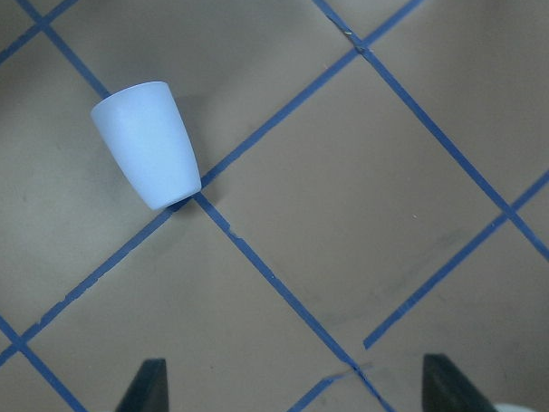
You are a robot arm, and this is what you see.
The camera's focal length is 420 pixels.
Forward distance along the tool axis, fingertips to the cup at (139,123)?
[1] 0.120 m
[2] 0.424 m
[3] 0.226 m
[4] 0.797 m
3

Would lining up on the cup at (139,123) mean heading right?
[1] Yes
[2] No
2

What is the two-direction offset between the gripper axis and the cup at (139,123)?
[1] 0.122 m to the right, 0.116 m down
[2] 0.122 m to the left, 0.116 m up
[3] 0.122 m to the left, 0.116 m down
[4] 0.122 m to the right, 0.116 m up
2

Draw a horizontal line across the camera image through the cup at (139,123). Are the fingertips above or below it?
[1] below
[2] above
1

